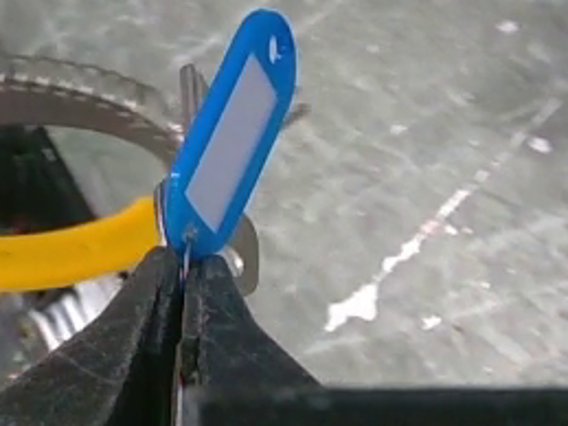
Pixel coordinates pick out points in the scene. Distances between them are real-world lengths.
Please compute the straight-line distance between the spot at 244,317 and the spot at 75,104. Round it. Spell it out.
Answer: twenty centimetres
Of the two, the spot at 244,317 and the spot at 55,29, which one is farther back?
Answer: the spot at 55,29
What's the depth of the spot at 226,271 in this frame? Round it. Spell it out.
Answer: thirteen centimetres
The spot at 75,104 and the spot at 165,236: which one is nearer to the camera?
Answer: the spot at 165,236
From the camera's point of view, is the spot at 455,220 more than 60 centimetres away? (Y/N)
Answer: N
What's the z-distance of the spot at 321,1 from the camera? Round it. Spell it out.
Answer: forty-eight centimetres
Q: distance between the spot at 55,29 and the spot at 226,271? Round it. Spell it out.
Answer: fifty-four centimetres
